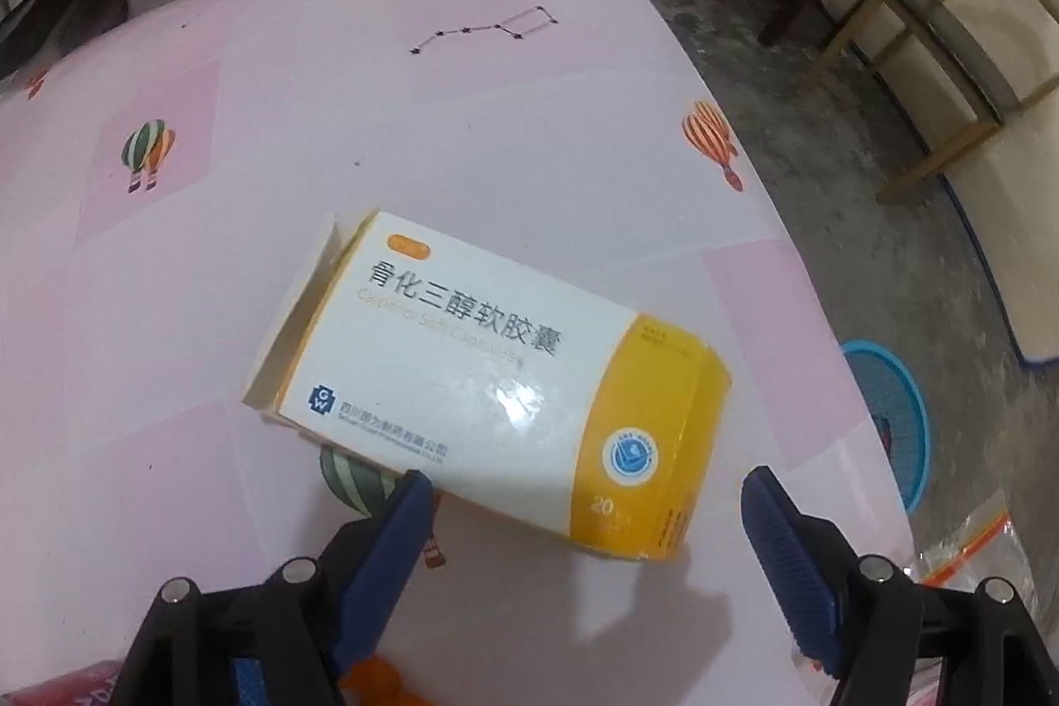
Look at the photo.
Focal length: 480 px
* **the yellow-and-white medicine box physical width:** 0.073 metres
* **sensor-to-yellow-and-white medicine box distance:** 0.139 metres
